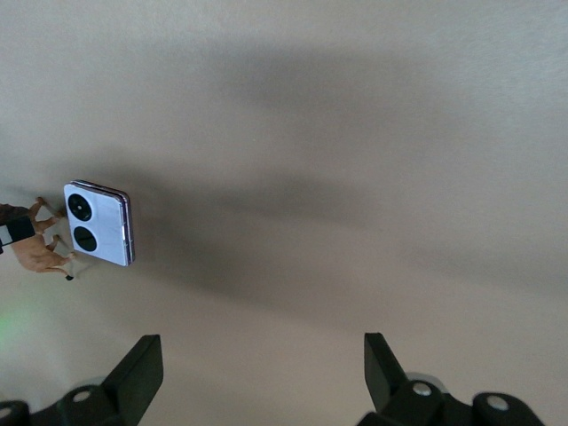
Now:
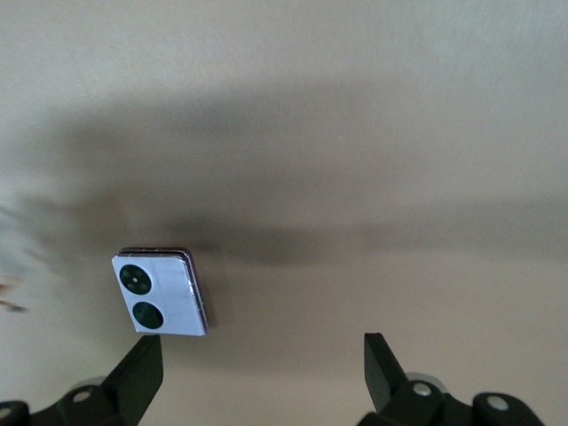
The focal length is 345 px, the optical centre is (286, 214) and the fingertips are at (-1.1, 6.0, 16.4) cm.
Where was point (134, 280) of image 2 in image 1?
[78, 208]
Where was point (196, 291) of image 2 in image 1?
[127, 230]
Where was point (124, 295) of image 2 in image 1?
[69, 217]
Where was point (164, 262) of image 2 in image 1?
[105, 199]
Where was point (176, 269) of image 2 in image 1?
[113, 208]
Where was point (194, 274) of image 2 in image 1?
[129, 216]
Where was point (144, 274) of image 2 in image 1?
[87, 205]
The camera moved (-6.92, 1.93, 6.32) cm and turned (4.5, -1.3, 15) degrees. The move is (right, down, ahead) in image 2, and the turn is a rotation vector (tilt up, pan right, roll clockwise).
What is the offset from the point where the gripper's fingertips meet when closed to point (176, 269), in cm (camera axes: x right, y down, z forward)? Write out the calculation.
Match in image 1: (113, 208)
Lens distortion: small
Without the rotation = (113, 208) rotated by (-4.5, 1.3, -15) degrees = (129, 279)
Parallax in x = 129 - 176 = -47 px
Pixels from centre = 129 - 286 = -157 px
Depth = (focal length · move right - pixels from centre · move ahead) / parallax = (345 · (-6.92) - (-157) · 6.32) / (-47) = (-2387.4 - (-992.24)) / (-47) = -1395.16 / (-47) = 29.7 cm
Right of the camera = (x - centre x) · depth / focal length = (176 - 286) · 29.7 / 345 = -9.5 cm
Down from the camera = (y - centre y) · depth / focal length = (269 - 214) · 29.7 / 345 = 4.7 cm
Offset = (right, down, depth) - fingertips = (-9.5, 4.7, 29.7) - (-1.1, 6.0, 16.4) = (-8.4, -1.3, 13.3) cm
Is that point where the fingertips would close? no
